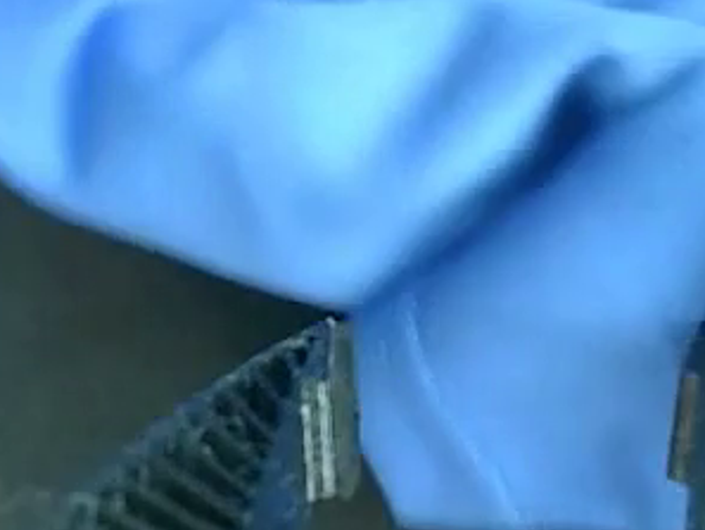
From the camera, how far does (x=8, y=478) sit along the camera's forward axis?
216 mm

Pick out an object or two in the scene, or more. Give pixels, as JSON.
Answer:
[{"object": "blue shirt", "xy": [544, 96]}]

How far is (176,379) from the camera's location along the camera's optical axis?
202 millimetres

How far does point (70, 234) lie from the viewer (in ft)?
0.63

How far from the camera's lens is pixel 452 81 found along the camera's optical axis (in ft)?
0.44

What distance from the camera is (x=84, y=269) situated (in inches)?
7.67

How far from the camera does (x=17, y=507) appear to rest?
219 mm

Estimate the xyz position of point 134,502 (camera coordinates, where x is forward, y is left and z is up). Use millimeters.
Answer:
(101, 20, -21)

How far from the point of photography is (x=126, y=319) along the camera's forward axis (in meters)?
0.20

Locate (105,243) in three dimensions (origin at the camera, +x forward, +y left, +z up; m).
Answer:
(0.192, 0.043, 0.004)

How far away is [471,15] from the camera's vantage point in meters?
0.13
